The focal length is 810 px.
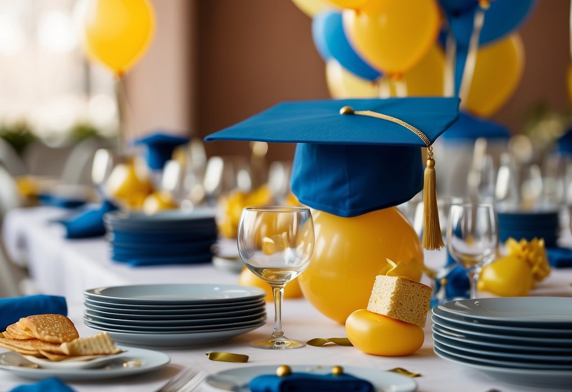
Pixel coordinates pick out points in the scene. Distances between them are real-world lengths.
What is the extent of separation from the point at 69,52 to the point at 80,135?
102cm

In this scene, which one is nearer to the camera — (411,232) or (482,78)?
(411,232)

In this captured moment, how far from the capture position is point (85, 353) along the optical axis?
0.92 meters

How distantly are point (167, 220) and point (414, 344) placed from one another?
999mm

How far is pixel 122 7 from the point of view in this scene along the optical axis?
3.56 meters

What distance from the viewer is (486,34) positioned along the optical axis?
2716 millimetres

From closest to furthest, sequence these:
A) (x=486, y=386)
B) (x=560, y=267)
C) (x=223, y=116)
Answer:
(x=486, y=386)
(x=560, y=267)
(x=223, y=116)

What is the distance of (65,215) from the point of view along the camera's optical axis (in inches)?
114

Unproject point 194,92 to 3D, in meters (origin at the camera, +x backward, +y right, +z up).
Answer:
(-7.99, -0.90, 1.02)

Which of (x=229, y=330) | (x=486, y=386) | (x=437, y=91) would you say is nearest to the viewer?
(x=486, y=386)

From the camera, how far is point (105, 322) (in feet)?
3.49

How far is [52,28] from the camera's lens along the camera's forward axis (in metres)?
8.28

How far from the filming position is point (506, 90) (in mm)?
3005

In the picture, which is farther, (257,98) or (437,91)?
(257,98)

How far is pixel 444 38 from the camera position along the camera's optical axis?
9.26 ft

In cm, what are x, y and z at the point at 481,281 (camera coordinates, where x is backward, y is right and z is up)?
(-144, 35, -15)

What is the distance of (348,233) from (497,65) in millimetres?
1958

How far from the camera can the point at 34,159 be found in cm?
611

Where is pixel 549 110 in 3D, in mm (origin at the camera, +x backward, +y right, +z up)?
(-10661, 3467, 1133)

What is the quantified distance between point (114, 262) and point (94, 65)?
22.8 feet

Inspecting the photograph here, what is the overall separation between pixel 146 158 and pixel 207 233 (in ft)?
5.40

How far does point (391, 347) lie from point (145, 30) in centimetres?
293

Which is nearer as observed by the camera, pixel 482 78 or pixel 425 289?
pixel 425 289
